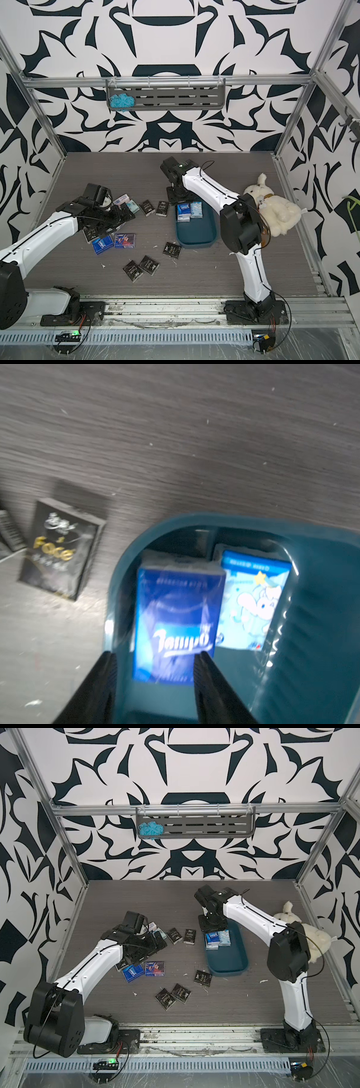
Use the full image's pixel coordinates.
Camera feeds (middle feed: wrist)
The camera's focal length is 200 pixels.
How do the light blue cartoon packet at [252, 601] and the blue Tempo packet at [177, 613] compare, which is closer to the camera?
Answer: The blue Tempo packet
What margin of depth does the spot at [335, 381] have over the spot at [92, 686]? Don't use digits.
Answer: Nine centimetres
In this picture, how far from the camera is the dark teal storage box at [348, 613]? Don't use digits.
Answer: Fifteen centimetres
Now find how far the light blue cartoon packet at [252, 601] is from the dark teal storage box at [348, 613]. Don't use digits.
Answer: Six centimetres
